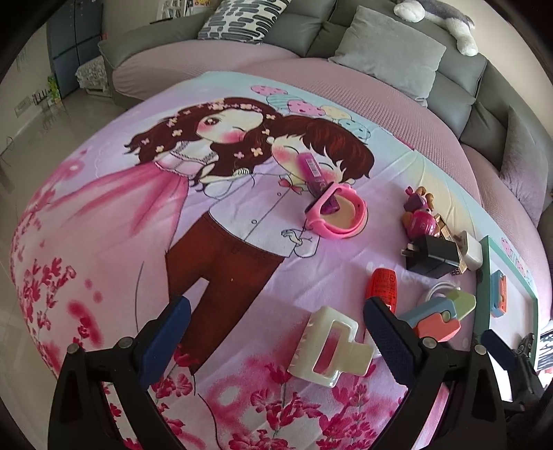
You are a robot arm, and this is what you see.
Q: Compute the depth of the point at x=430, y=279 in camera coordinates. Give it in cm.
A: 18.7 centimeters.
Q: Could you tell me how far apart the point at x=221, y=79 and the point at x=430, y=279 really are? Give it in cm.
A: 48.3 centimeters.
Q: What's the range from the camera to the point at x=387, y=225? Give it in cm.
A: 21.0 centimeters.
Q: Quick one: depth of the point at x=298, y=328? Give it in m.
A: 0.149 meters.
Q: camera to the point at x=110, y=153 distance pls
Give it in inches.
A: 7.9 inches.
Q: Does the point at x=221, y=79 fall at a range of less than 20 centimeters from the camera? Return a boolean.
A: False
